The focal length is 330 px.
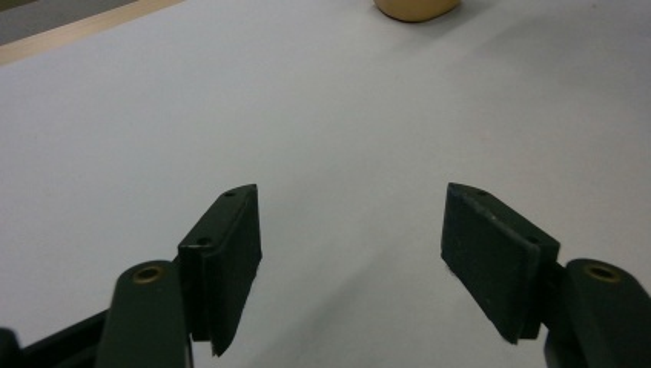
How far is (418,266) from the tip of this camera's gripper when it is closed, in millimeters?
61

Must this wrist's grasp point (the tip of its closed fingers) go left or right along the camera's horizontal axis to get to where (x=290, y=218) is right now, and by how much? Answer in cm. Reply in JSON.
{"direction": "left", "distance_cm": 2.8}

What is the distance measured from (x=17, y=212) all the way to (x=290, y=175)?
0.505ft

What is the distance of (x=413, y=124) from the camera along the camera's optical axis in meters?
0.212

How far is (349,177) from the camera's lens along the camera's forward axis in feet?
0.621

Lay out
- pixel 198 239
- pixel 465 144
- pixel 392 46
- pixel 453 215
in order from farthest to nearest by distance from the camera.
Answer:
pixel 392 46
pixel 465 144
pixel 453 215
pixel 198 239

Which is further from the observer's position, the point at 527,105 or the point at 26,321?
the point at 527,105

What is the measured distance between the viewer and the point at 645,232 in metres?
0.160

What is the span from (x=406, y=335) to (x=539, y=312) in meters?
0.075

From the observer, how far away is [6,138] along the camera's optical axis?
0.732 feet

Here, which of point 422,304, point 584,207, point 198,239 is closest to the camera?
point 198,239

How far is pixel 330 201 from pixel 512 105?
141 millimetres

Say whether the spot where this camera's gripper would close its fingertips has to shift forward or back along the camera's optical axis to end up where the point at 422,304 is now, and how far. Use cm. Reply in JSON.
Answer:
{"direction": "forward", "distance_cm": 3.0}

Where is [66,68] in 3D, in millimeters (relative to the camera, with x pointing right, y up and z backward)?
(-214, 96, -273)

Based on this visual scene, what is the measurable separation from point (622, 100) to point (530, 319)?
225 mm

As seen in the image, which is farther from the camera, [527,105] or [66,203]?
[527,105]

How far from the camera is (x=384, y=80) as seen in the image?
9.54 inches

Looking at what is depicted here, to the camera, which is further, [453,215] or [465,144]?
[465,144]

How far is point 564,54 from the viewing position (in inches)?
9.90

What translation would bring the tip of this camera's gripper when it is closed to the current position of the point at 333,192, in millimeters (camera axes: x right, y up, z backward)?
(-5, 3, -70)

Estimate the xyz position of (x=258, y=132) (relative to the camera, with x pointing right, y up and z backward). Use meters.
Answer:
(-0.043, 0.033, -0.215)

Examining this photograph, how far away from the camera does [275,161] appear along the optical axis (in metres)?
0.199

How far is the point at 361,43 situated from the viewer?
0.896 ft

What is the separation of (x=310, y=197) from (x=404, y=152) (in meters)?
0.063

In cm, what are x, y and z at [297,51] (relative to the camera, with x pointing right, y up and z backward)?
(-2.3, 10.9, -27.1)

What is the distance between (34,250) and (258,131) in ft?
0.441

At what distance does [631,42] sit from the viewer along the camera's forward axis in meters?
0.257
